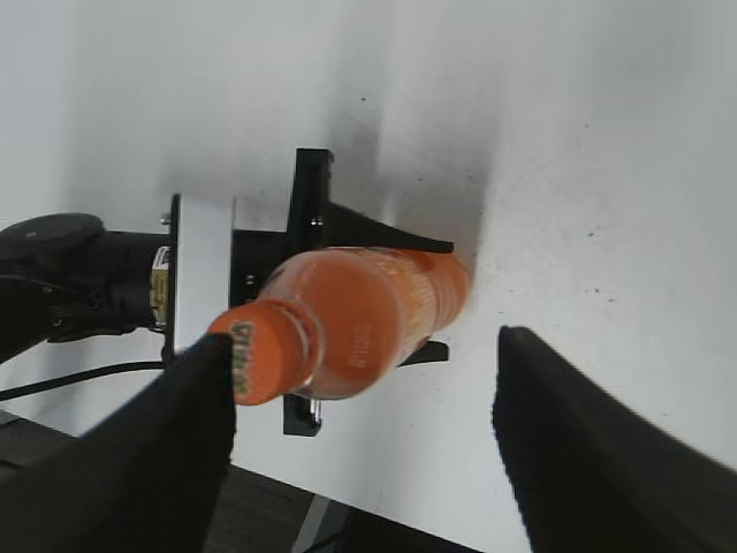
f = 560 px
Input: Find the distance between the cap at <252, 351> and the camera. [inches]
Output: 6.5 inches
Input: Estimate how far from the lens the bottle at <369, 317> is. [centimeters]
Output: 20.5 centimeters
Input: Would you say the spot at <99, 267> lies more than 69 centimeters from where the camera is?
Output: No
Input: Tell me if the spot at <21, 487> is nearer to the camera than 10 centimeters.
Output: Yes
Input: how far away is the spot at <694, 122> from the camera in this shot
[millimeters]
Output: 333 millimeters
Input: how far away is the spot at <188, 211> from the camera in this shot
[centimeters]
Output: 23.6 centimeters
